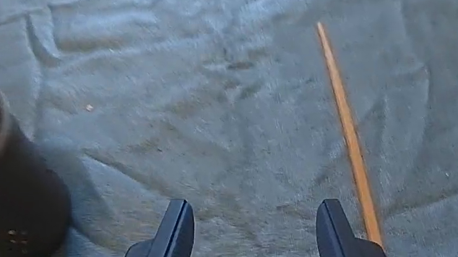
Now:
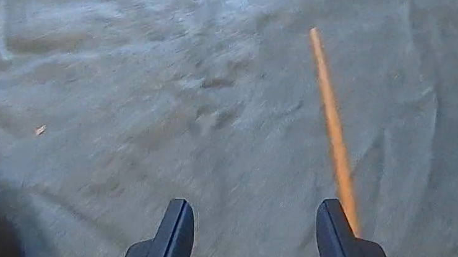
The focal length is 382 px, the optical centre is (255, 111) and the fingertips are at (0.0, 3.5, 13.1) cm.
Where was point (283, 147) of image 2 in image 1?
[297, 110]
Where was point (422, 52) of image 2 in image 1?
[414, 36]
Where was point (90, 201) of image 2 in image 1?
[133, 158]
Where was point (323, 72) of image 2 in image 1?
[329, 54]
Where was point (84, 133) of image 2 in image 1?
[128, 108]
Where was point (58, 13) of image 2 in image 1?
[101, 21]
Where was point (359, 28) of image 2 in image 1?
[360, 21]
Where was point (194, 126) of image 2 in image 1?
[222, 98]
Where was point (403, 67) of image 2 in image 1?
[397, 49]
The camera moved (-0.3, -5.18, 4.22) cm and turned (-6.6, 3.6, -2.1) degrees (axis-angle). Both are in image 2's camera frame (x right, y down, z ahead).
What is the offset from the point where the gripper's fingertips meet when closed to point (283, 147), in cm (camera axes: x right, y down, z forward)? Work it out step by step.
Same point in image 1: (297, 110)
Lens distortion: small
Corrected for the turn = (297, 110) rotated by (6.6, -3.6, 2.1) degrees = (274, 67)
Parallax in y = 67 − 147 = -80 px
Pixels from centre = 67 − 111 = -44 px
Depth = (focal length × move down − pixels from centre × move ahead) ÷ parallax = (382 × (-5.18) − (-44) × 4.22) ÷ (-80) = (-1978.76 − (-185.68)) ÷ (-80) = -1793.08 ÷ (-80) = 22.4 cm
Right of the camera = (x − centre x) × depth ÷ focal length = (283 − 255) × 22.4 ÷ 382 = 1.6 cm
Down from the camera = (y − centre y) × depth ÷ focal length = (147 − 111) × 22.4 ÷ 382 = 2.1 cm
From the fingertips = (right, down, depth) − fingertips = (1.6, 2.1, 22.4) − (0.0, 3.5, 13.1) = (1.6, -1.4, 9.3) cm
Is that point where the fingertips would close? no
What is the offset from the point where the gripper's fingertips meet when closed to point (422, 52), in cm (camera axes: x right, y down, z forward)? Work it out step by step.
Same point in image 1: (414, 36)
Lens distortion: large, but it has little effect on this depth
Corrected for the turn = (414, 36) rotated by (6.6, -3.6, 2.1) degrees = (394, -3)
Parallax in y = -3 − 52 = -55 px
Pixels from centre = -3 − 111 = -114 px
Depth = (focal length × move down − pixels from centre × move ahead) ÷ parallax = (382 × (-5.18) − (-114) × 4.22) ÷ (-55) = (-1978.76 − (-481.08)) ÷ (-55) = -1497.68 ÷ (-55) = 27.2 cm
Right of the camera ≈ 12.9 cm
Down from the camera ≈ -4.6 cm
From the fingertips = (right, down, depth) − fingertips = (12.9, -4.6, 27.2) − (0.0, 3.5, 13.1) = (12.9, -8.1, 14.1) cm
Is that point where the fingertips would close? no
